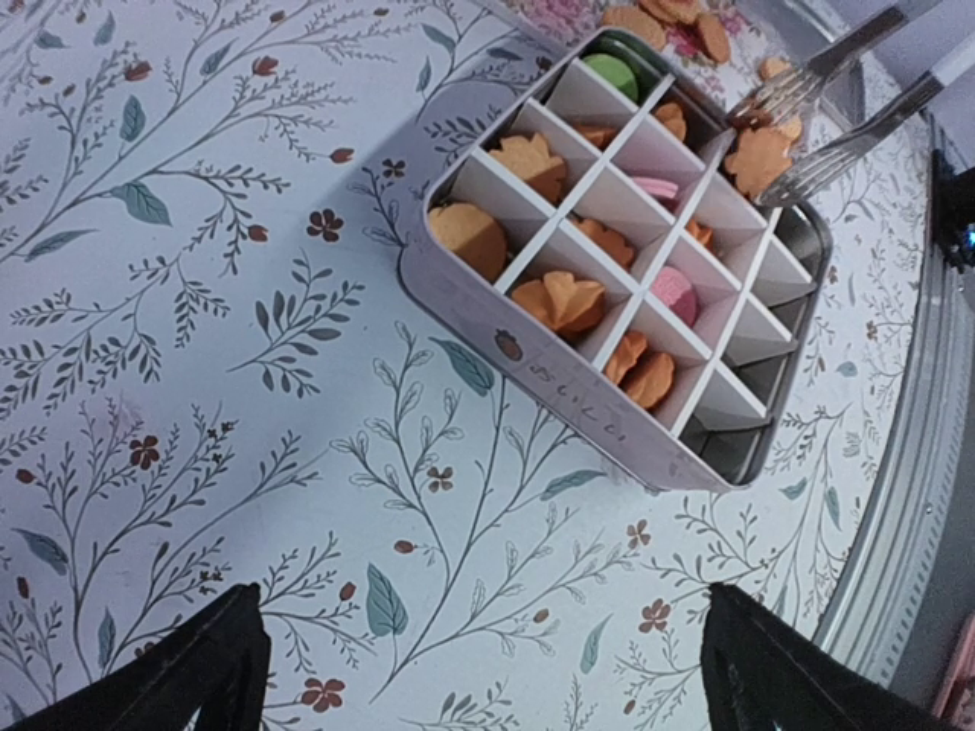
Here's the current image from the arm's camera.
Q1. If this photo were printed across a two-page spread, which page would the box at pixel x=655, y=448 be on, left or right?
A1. Right.

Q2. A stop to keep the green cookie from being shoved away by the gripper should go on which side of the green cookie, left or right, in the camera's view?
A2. Right.

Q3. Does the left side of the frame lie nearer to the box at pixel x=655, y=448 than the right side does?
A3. No.

